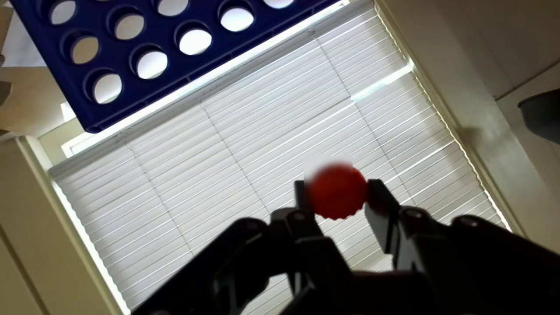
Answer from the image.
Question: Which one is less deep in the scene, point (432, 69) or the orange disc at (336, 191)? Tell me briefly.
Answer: The orange disc at (336, 191) is closer to the camera.

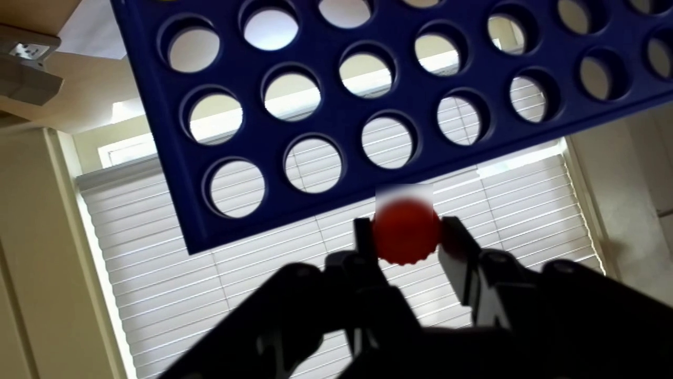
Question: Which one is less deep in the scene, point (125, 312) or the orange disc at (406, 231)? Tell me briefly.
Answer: The orange disc at (406, 231) is closer to the camera.

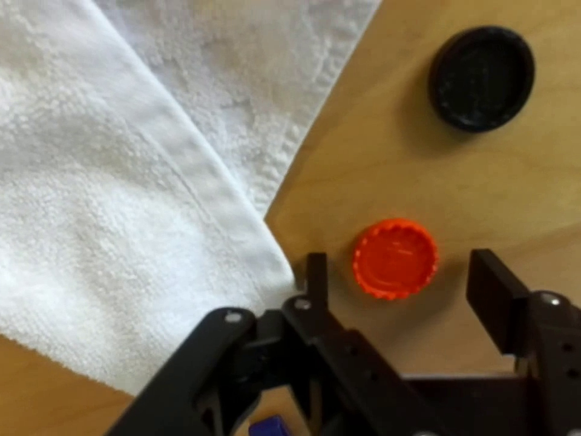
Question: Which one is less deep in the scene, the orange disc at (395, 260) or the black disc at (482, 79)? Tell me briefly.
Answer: The black disc is closer to the camera.

